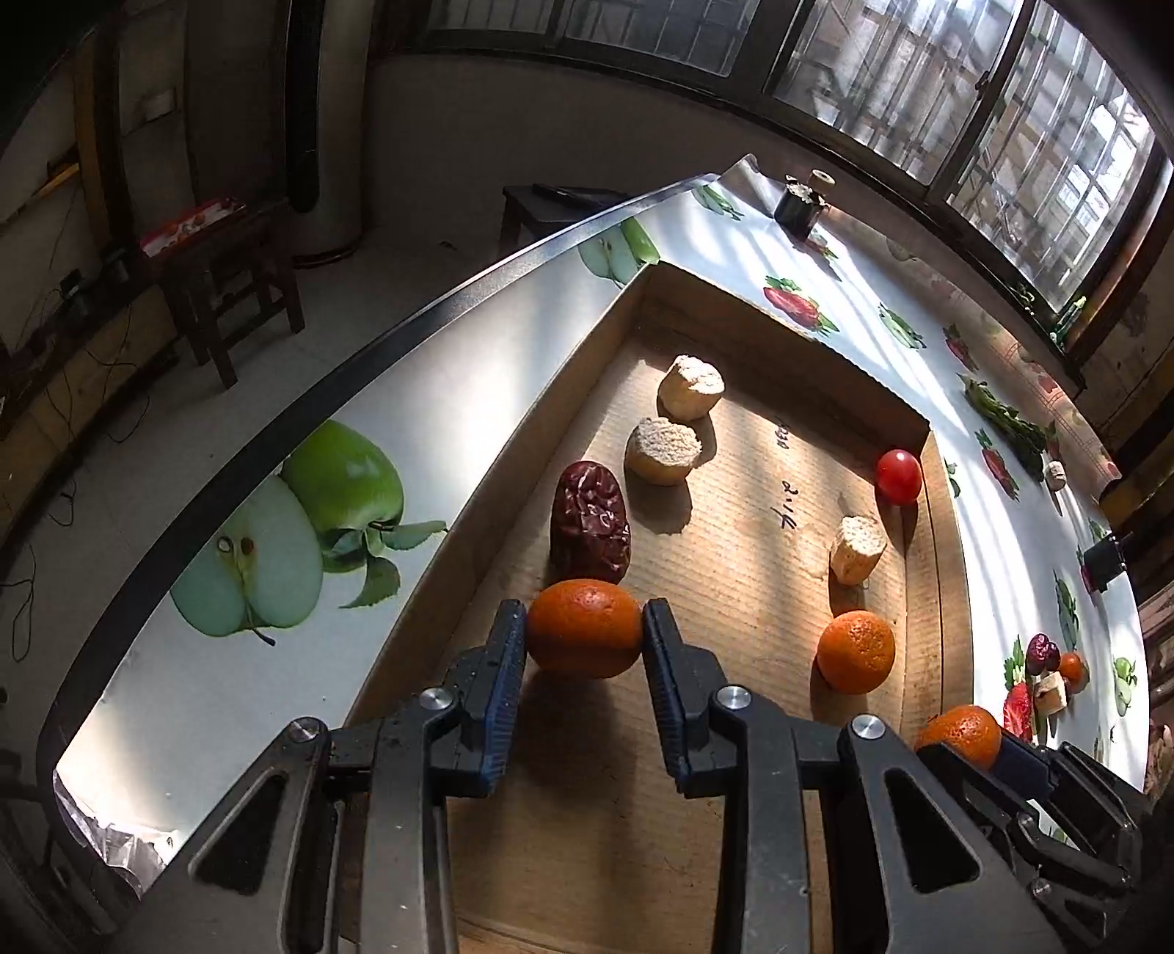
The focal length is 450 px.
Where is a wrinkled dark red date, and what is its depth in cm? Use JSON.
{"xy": [589, 522], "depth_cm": 13.7}
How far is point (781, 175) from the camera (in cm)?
91.2
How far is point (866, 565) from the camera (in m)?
0.164
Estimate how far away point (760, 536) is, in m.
0.181
